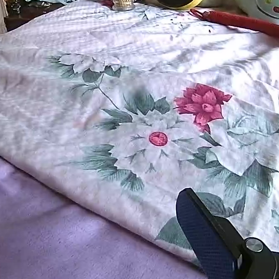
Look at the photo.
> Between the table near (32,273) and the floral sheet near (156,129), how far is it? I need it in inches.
Estimated: 6.4 inches.
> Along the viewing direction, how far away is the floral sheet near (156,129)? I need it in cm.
Estimated at 23.9 centimeters.
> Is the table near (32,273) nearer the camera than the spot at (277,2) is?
Yep
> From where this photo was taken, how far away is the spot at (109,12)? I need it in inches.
I'd estimate 19.1 inches.
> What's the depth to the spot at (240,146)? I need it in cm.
22.6 centimeters, roughly.
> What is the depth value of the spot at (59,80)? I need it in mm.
The camera is 286 millimeters from the spot at (59,80).
